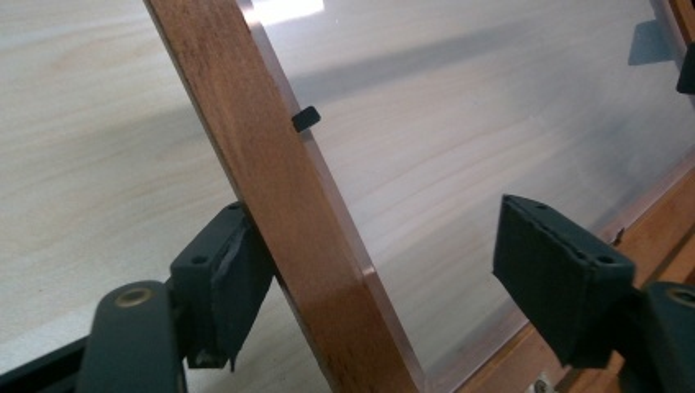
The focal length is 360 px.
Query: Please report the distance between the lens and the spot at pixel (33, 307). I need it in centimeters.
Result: About 11.8 centimeters.
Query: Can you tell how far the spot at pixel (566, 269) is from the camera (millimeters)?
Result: Around 69 millimeters.
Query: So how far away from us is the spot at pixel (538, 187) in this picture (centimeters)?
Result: I'd estimate 21.3 centimeters.
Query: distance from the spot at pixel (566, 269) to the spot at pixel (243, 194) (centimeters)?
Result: I get 6.8 centimeters.
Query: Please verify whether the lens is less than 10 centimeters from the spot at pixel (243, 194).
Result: yes
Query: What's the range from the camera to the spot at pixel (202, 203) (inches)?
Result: Roughly 5.9 inches.
